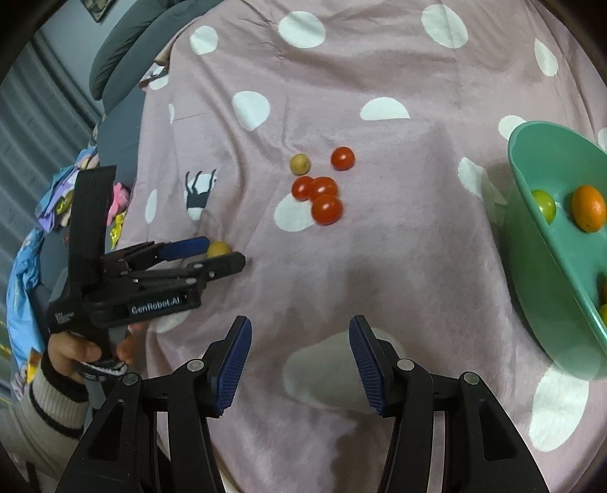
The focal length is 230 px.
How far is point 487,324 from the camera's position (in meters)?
0.092

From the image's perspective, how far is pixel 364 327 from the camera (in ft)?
0.339

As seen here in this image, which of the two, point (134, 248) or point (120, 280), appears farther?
point (134, 248)

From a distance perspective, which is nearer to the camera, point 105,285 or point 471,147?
point 105,285

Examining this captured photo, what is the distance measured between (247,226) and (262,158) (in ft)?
0.369

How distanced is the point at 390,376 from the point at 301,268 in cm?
13.9

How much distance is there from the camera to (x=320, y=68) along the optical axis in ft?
0.820

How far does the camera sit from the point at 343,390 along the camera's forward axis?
0.106 metres

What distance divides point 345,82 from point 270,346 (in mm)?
340

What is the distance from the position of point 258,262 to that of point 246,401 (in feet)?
0.439

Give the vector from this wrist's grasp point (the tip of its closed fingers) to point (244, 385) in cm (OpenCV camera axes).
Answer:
(-3.7, 4.1, -0.3)

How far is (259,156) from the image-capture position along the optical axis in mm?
304

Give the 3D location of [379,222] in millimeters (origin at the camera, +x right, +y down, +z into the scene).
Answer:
(67, -33, 195)

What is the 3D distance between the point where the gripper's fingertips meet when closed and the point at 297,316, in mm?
48

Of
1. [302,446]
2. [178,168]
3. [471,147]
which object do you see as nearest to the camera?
[302,446]

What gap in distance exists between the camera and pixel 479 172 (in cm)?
14.8

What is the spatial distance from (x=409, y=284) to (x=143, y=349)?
276 mm

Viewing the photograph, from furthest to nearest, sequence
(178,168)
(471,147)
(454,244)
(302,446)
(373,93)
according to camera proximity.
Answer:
(178,168)
(373,93)
(471,147)
(454,244)
(302,446)

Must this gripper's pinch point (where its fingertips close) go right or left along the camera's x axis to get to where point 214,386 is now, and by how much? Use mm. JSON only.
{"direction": "left", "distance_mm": 30}

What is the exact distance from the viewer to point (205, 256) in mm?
252

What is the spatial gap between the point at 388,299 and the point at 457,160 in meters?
0.137

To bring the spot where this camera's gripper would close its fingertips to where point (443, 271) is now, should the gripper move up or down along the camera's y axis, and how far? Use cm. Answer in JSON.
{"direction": "up", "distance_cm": 2.8}

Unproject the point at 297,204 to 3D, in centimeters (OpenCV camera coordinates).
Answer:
(-0.5, -6.1, 25.3)

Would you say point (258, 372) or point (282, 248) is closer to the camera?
point (258, 372)

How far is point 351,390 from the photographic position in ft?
0.342

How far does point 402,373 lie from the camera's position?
71mm

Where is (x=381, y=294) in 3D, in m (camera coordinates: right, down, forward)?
(0.056, 0.025, 0.158)
